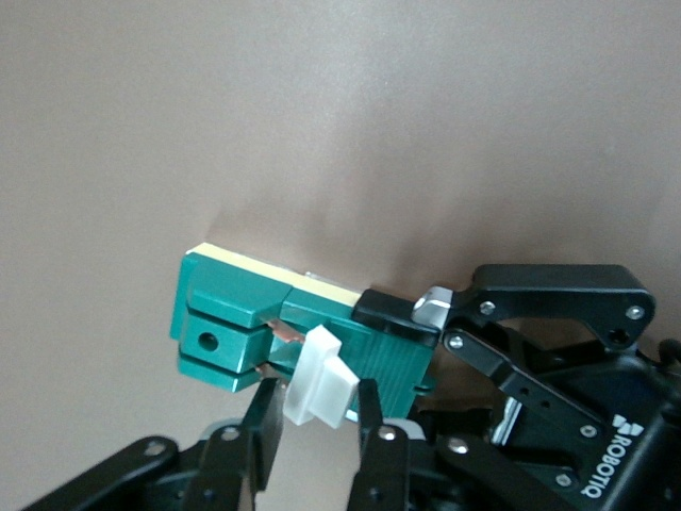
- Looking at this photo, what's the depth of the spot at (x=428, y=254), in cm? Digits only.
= 18.8
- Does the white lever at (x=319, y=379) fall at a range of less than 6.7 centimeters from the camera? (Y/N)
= N
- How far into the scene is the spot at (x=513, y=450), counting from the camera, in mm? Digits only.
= 166
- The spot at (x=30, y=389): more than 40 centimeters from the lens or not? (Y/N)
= N
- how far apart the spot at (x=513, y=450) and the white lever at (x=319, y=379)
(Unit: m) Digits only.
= 0.085
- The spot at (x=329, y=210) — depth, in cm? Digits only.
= 18.9
